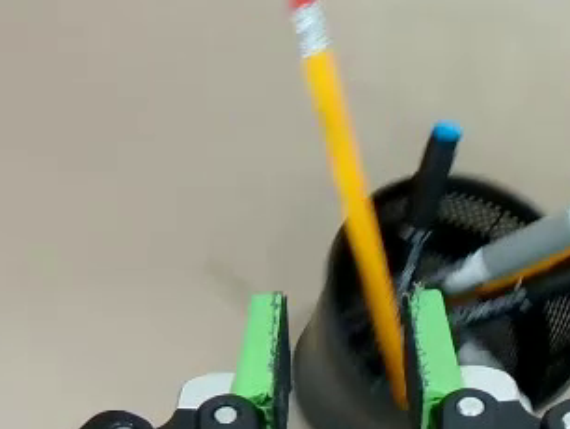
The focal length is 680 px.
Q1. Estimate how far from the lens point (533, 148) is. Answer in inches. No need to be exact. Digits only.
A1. 13

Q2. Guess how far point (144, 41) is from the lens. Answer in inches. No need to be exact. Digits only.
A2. 13

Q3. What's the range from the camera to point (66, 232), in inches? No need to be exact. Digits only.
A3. 11

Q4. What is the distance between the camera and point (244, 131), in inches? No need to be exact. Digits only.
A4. 13

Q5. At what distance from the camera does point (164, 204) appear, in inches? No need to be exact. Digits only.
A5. 12

